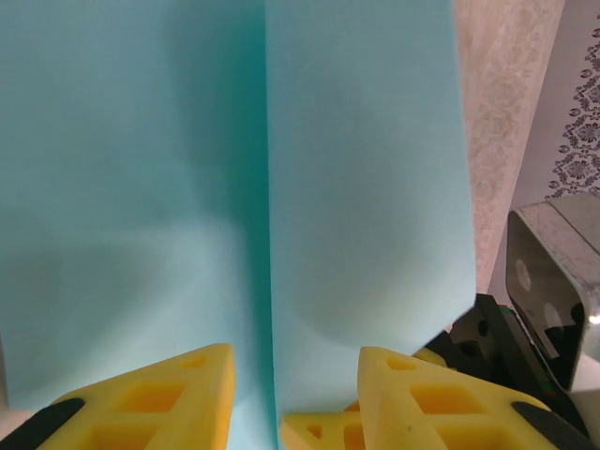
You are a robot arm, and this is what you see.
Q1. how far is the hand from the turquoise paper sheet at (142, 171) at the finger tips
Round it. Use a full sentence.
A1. The turquoise paper sheet at (142, 171) lies roughly 6 cm from the fingertips.

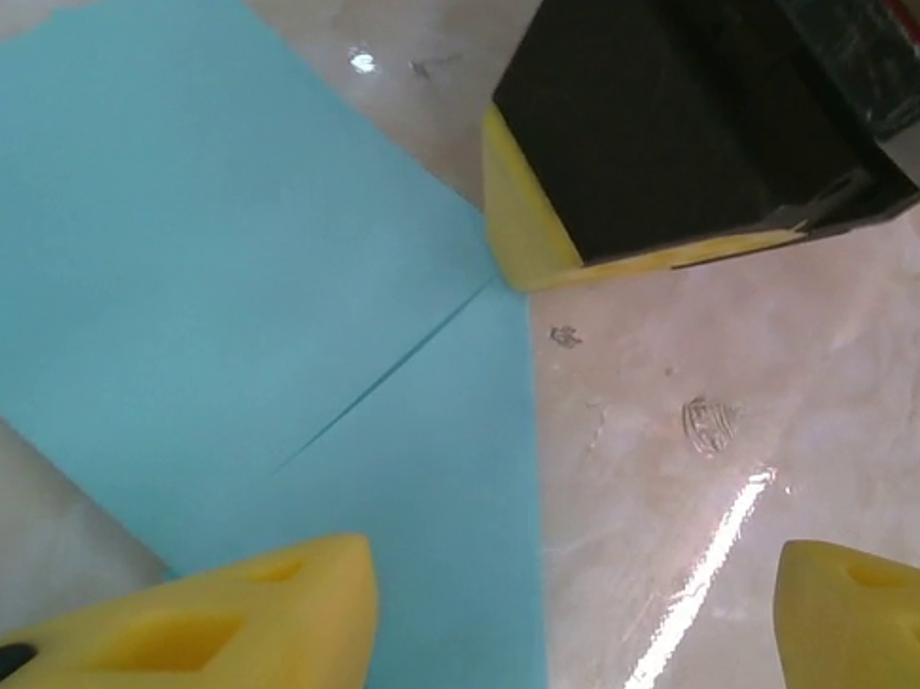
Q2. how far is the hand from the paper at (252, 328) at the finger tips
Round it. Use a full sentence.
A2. The paper at (252, 328) lies roughly 10 cm from the fingertips.

